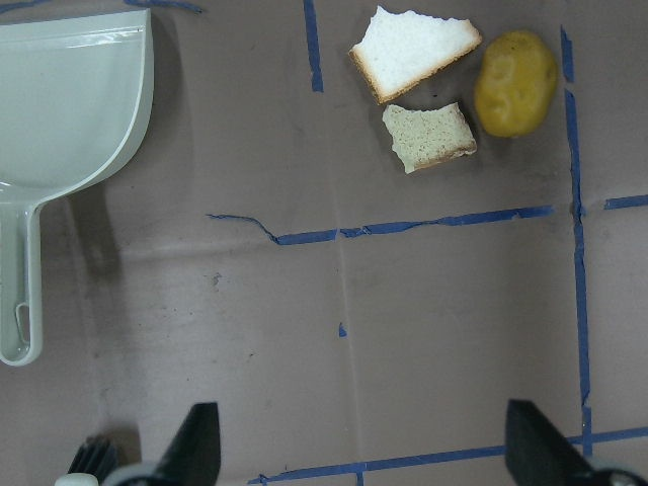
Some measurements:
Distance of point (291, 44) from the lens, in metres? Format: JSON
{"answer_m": 0.435}
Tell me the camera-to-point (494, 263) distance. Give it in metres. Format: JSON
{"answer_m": 0.463}
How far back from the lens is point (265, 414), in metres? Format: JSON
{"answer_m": 0.473}
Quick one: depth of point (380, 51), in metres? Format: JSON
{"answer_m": 0.425}
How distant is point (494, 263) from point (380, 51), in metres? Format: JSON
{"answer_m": 0.229}
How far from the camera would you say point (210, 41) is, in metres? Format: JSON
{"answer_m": 0.433}
